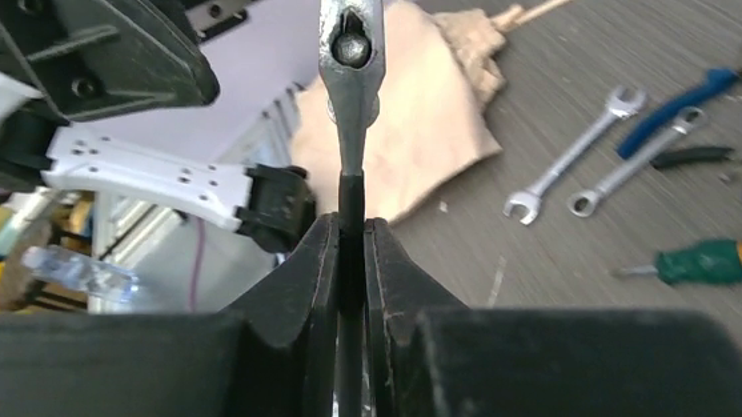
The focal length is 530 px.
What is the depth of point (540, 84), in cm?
57.1
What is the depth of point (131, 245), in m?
1.011
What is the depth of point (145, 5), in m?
0.139
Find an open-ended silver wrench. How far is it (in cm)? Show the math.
Position in the image: (622, 104)
Edges: (518, 211), (635, 91)
Size in pixels = sqrt((635 - 518)^2 + (211 - 91)^2) = 168 px
Actual size: about 16.0 cm
Distance = focal length * actual size / size in pixels = 530 * 16.0 / 168 = 50.5 cm
